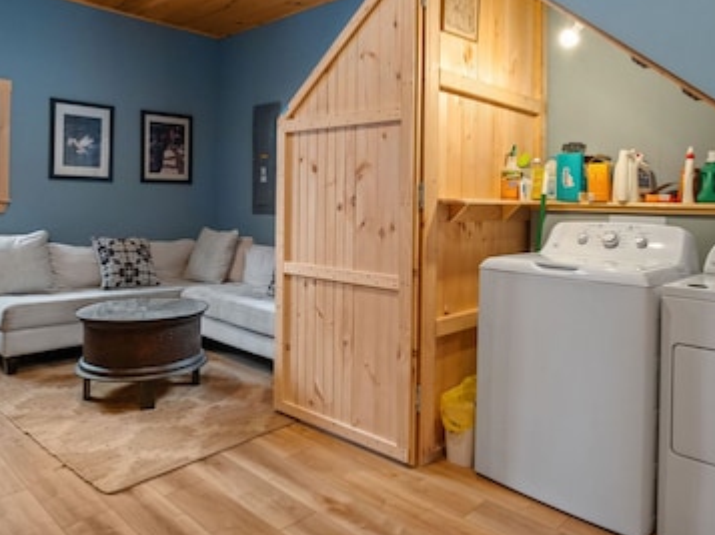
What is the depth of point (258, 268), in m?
4.410
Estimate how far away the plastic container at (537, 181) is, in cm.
295.3
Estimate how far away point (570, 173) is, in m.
2.840
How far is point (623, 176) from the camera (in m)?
2.645
